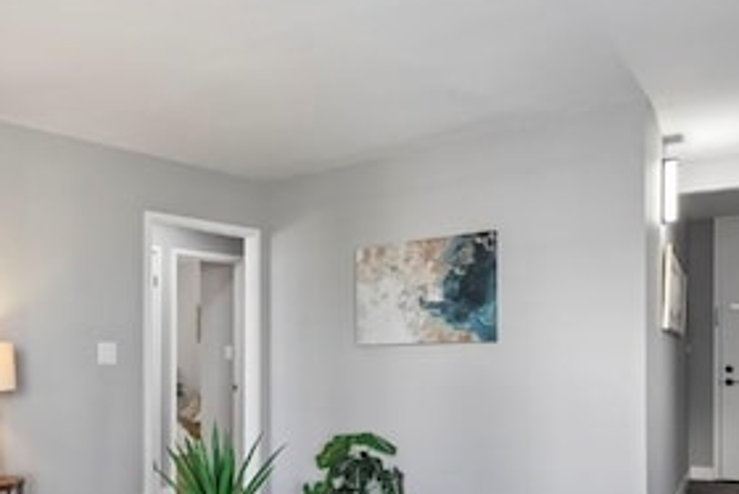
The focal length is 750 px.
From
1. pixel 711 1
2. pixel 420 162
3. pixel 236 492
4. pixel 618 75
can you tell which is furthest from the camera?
pixel 420 162

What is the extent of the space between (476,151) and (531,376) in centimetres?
129

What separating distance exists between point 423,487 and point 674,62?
2.46m

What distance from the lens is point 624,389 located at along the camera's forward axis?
3.93m

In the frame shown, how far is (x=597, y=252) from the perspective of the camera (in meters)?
4.09

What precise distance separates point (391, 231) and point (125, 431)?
2026 millimetres

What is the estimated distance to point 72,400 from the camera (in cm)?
380

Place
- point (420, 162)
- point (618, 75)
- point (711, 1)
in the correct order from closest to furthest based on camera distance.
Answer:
point (711, 1)
point (618, 75)
point (420, 162)

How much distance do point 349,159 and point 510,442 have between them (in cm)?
197

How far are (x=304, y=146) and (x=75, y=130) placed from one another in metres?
1.34

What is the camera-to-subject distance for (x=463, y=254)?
4491mm

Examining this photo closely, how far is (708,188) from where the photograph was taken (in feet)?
18.3

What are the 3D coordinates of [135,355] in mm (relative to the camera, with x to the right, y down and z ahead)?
(-1370, 630, 4195)

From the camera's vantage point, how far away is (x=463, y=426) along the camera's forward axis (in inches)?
171

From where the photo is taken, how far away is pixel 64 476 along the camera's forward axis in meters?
3.69

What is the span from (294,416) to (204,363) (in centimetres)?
149

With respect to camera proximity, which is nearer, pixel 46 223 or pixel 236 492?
pixel 236 492

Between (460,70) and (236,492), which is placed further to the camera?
(460,70)

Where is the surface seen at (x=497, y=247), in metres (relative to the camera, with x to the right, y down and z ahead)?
(0.66, 0.03, 4.40)

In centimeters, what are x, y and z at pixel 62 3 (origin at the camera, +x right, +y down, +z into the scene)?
(-107, -84, 257)

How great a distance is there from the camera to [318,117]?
4046 mm

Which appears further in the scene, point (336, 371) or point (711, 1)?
point (336, 371)

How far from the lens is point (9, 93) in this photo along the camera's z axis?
335 cm
